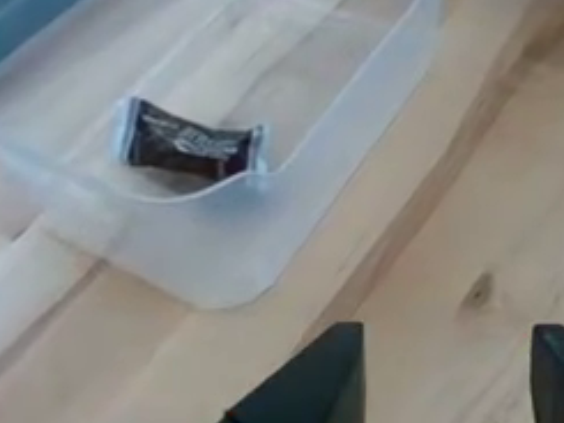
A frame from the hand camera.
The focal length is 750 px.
Work out how far the spot at (355, 260) is from the camera's viewpoint. Measure in inches. No need to be exact.
Answer: 12 inches.
Give me the range from the camera to the spot at (272, 109). Measure in inches. No need to be exact.
Answer: 14 inches.
Find which of the spot at (544, 102) and the spot at (537, 368) lies farther from the camera.
Answer: The spot at (544, 102).
How far into the scene is the spot at (132, 171), counting from the camera, in inches? No need to be exact.
Answer: 14 inches.
Distance from the spot at (272, 109) to the spot at (132, 171), in inches? No need to be exact.
Answer: 3 inches.
